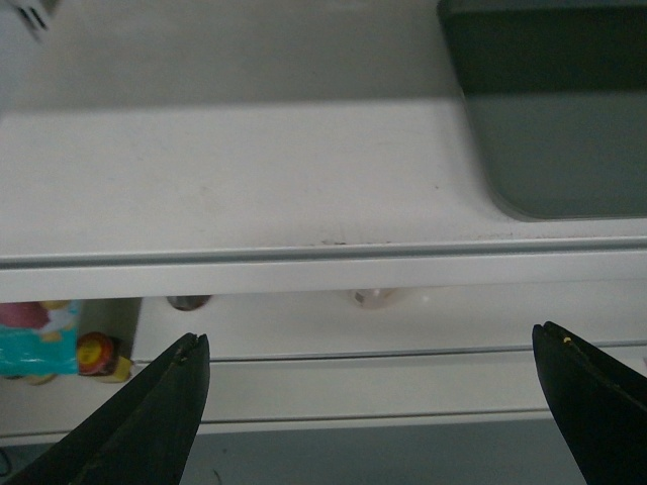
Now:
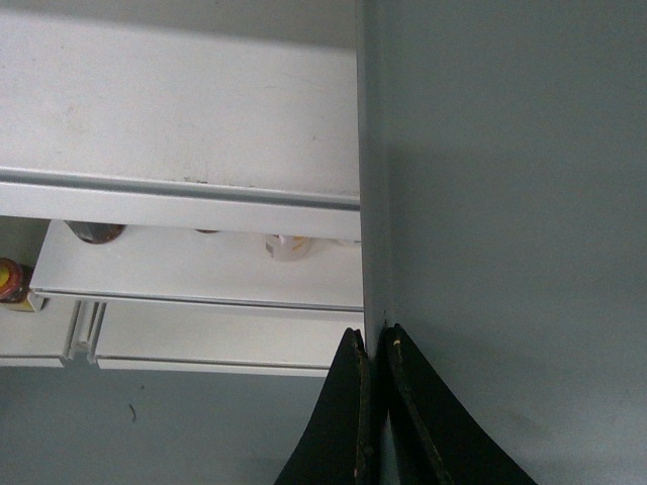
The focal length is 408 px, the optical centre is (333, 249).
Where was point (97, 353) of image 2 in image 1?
hidden
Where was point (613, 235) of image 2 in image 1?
out of view
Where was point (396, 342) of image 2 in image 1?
on the gripper
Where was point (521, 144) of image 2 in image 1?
out of view
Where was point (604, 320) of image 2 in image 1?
out of view
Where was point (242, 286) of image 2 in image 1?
[333, 341]
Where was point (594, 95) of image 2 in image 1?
out of view
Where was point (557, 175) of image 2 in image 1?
out of view
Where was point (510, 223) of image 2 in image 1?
out of view
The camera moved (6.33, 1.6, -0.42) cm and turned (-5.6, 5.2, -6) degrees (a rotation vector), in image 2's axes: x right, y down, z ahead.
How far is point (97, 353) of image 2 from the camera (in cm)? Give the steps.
Same point in image 1: hidden, so can't triangulate
Depth by eye ≈ 72.7 cm
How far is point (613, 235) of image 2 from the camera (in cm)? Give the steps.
Same point in image 1: out of view, so can't triangulate
Depth by eye ≈ 12.0 cm
